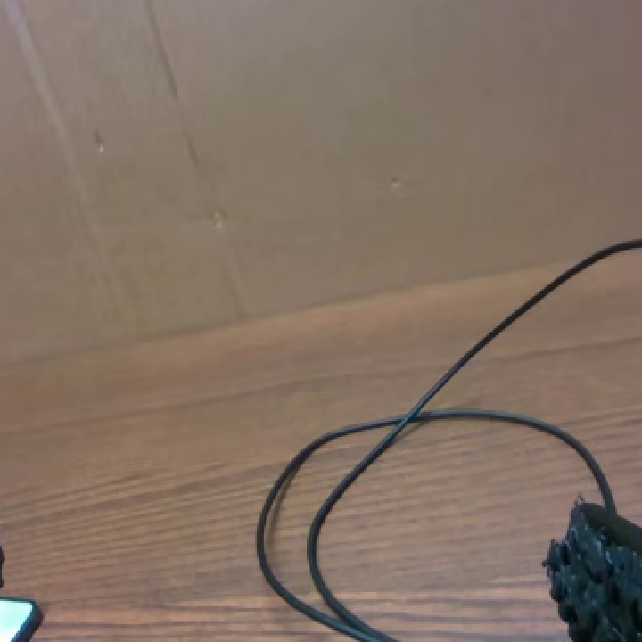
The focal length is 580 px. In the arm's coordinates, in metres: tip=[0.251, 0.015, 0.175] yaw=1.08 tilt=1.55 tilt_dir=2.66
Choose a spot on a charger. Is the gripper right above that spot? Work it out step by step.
Charger: pixel (396, 425)
Where the gripper would land: below the image
Gap right in the image ~ 0.030 m
Gap up in the image ~ 0.272 m
Image right, in the arm's axes = (cos(yaw), sin(yaw)) = (cos(1.08), sin(1.08)) = (0.471, 0.882)
Image up, in the arm's axes = (-sin(yaw), cos(yaw)) = (-0.882, 0.471)
Move = gap right * image right + gap up * image up = 0.030 * (0.471, 0.882) + 0.272 * (-0.882, 0.471) = (-0.226, 0.155) m
New position = tip + move = (0.251, 0.015) + (-0.226, 0.155) = (0.025, 0.170) m
Distance to move = sqrt((-0.226)**2 + 0.155**2) = 0.274 m
Lined up (within 0.02 m)? 0.274 >= 0.02, so no
